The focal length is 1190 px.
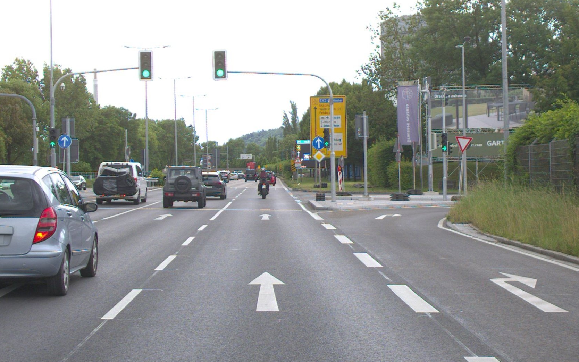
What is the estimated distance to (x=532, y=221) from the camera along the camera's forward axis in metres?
26.5

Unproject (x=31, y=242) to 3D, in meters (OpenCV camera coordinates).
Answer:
(-2.87, 0.68, 13.22)

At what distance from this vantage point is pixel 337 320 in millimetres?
12363

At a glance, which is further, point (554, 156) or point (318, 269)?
point (554, 156)

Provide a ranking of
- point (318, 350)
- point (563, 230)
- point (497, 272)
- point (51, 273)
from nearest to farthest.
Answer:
point (318, 350) < point (51, 273) < point (497, 272) < point (563, 230)

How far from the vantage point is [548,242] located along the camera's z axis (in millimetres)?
25284

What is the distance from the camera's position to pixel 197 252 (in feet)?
73.1

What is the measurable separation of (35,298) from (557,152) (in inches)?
862

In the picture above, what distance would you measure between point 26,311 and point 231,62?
39.6 m

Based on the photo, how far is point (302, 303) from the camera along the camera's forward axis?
13898 millimetres

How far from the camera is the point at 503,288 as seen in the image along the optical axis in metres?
15.7

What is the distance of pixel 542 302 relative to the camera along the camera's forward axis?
1411 cm

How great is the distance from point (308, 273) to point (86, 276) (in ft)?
11.7

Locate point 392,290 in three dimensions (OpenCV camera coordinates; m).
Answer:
(1.35, 1.43, 15.61)

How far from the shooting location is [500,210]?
30.7 metres

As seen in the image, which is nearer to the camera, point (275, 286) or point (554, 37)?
point (275, 286)

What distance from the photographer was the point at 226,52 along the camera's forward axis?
51896mm

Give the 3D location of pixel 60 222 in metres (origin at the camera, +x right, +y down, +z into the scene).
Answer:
(-2.61, 0.47, 13.56)

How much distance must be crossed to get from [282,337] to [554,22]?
7091 cm

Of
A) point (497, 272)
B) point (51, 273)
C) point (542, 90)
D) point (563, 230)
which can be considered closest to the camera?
point (51, 273)

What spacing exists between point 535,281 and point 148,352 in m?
8.05

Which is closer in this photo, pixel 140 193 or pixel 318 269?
pixel 318 269

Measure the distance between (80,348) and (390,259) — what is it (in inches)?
431
